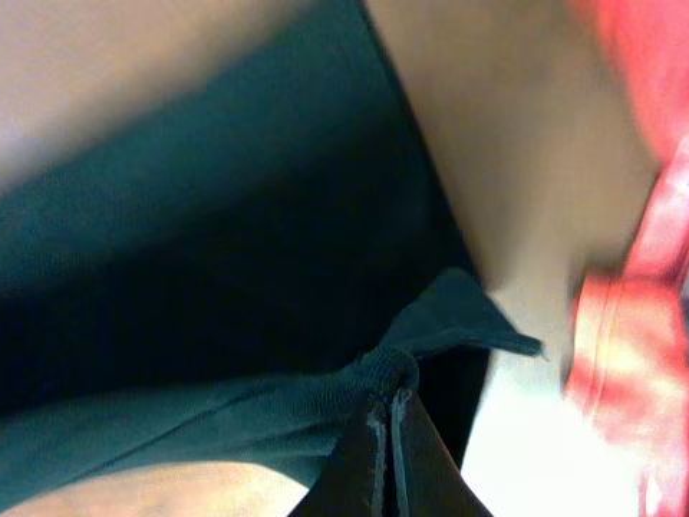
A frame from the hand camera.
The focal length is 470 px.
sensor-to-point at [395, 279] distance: 29.6 cm.
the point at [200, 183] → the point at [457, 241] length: 18.1 cm.
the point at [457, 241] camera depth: 28.3 cm.
